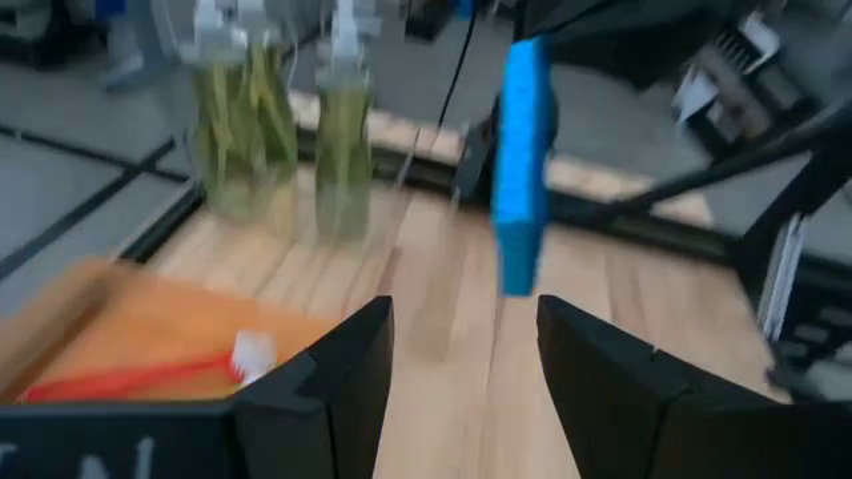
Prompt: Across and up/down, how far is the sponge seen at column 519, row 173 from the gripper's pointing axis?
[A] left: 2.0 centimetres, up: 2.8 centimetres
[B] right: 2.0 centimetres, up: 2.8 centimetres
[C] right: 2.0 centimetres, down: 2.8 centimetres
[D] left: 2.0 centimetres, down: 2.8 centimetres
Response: [B] right: 2.0 centimetres, up: 2.8 centimetres

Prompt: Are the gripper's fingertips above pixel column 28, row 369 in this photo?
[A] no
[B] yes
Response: [B] yes

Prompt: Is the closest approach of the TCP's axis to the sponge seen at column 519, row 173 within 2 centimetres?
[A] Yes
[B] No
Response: [B] No

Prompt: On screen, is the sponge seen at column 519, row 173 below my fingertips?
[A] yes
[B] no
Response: [B] no

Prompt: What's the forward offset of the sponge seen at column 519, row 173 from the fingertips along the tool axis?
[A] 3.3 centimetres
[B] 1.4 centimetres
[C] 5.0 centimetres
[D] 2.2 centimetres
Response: [C] 5.0 centimetres

